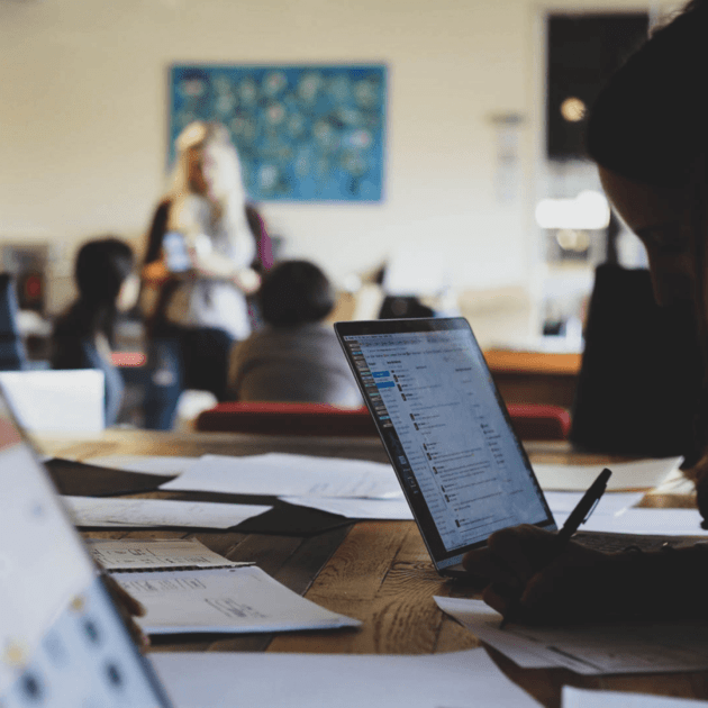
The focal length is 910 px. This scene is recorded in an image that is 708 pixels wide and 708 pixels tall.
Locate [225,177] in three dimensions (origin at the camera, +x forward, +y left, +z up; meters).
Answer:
(3.62, 0.51, 0.70)

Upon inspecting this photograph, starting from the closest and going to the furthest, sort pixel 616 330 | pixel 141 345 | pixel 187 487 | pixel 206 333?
pixel 187 487, pixel 616 330, pixel 206 333, pixel 141 345

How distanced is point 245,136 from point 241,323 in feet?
9.95

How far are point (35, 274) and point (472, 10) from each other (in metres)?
3.37

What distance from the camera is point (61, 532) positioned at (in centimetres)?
34

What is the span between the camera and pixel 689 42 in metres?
0.75

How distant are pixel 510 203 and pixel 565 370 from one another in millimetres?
3179

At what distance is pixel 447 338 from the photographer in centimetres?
97

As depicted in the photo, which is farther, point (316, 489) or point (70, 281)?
point (70, 281)

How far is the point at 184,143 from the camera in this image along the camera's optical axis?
3.70 meters

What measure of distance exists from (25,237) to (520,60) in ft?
11.9

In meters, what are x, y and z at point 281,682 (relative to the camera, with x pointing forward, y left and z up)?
(0.54, 0.04, -0.19)

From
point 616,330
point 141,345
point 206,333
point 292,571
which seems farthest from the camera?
point 141,345

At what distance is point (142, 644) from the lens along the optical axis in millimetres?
543

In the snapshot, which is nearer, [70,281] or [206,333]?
[206,333]

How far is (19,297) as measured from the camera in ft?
19.1

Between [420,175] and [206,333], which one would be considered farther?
[420,175]

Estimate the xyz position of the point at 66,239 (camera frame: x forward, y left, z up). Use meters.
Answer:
(6.49, 2.04, 0.81)

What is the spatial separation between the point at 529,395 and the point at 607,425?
124 centimetres

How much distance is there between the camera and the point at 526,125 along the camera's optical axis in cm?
604

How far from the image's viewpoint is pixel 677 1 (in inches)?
240

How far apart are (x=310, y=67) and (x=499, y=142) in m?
1.39

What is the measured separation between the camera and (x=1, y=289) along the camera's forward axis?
222 centimetres
